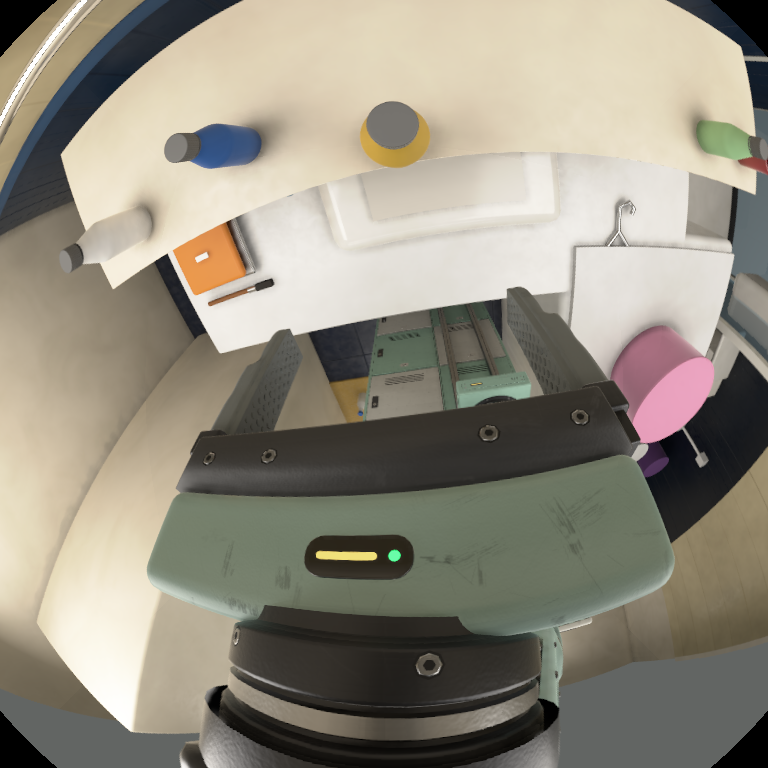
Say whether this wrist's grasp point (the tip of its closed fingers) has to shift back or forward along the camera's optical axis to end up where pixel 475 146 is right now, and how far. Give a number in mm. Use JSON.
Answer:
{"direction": "forward", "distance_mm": 155}

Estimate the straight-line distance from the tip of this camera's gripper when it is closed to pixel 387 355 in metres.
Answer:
1.117

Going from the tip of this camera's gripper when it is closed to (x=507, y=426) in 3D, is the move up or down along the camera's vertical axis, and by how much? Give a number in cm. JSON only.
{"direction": "down", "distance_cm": 3.9}

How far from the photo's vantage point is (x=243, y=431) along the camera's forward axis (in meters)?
0.104

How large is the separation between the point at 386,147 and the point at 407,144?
0.015m

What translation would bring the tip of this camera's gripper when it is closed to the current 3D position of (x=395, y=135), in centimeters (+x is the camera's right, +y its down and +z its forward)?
(0.1, -13.2, 0.3)

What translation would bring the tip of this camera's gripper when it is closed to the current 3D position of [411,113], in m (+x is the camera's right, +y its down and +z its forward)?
(0.011, -0.145, -0.008)

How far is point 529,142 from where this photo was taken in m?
0.287

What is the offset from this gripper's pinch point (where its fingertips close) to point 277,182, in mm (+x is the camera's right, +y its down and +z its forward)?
(-158, -256, 198)

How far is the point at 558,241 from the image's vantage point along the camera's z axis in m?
0.727

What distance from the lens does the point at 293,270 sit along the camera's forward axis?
0.848 m

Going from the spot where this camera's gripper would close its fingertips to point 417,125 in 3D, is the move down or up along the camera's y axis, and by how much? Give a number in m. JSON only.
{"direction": "up", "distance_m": 0.138}

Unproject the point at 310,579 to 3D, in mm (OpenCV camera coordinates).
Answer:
(-12, 33, 43)

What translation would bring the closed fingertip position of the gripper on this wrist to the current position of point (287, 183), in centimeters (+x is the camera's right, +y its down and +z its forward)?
(-14.3, -25.2, 20.0)

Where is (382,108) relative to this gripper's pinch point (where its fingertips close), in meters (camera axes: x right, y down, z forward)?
(-0.008, -0.148, -0.010)

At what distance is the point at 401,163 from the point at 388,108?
0.081 meters

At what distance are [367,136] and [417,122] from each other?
6.5 centimetres

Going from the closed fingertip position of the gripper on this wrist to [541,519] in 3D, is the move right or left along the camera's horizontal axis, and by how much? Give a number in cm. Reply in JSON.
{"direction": "right", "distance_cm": 1.9}

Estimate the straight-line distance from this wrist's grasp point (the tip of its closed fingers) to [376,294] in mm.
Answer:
781

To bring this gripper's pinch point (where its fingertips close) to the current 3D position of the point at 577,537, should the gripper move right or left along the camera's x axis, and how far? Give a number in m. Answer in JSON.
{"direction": "right", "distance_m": 0.024}
